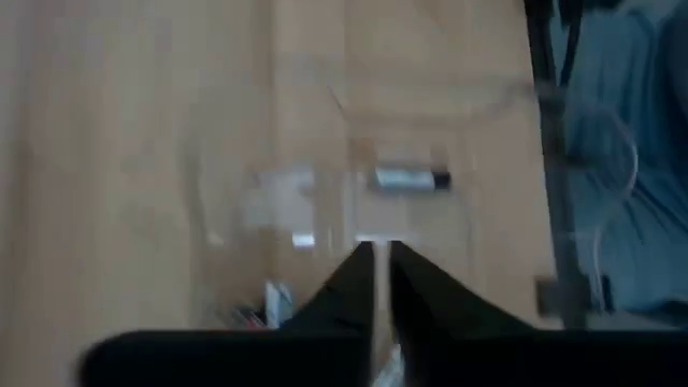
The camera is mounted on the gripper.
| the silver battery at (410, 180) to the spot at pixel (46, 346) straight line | 0.217 m. |
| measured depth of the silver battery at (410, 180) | 0.229 m. |
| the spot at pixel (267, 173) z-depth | 0.210 m. |
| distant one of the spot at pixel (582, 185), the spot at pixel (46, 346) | The spot at pixel (582, 185). |
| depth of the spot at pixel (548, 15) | 0.264 m. |
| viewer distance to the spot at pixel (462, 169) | 0.241 m. |
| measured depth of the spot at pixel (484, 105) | 0.252 m. |
